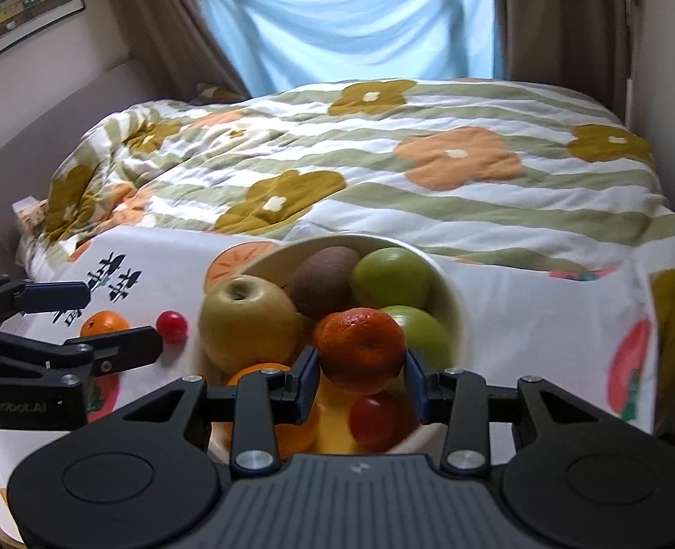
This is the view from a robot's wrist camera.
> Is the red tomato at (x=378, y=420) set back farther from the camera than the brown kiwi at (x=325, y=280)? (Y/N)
N
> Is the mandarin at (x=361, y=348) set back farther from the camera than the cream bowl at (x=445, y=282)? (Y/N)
N
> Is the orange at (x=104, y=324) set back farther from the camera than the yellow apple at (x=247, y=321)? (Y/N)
Y
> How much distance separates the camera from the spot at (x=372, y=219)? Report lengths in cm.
about 64.6 centimeters
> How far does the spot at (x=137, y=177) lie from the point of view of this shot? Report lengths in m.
about 1.090 meters
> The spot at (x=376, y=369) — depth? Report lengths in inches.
about 5.1 inches
